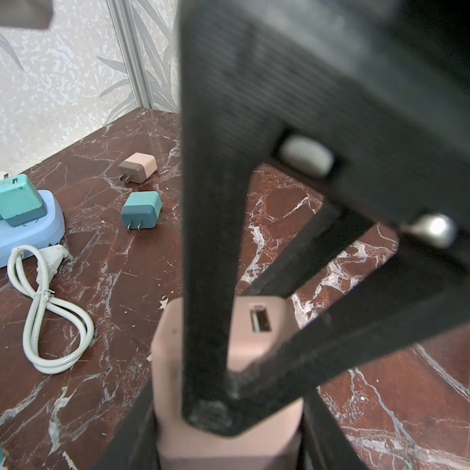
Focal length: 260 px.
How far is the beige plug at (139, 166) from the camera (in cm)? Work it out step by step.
True size ≈ 6.1 cm
Edges: (121, 179), (153, 157)
Size in pixels = sqrt((153 - 121)^2 + (179 - 157)^2) = 39 px
Distance = focal length * true size / size in pixels = 260 * 6.1 / 39 = 40.7 cm
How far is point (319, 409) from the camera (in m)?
0.07
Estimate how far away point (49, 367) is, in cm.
22.0
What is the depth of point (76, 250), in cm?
32.8
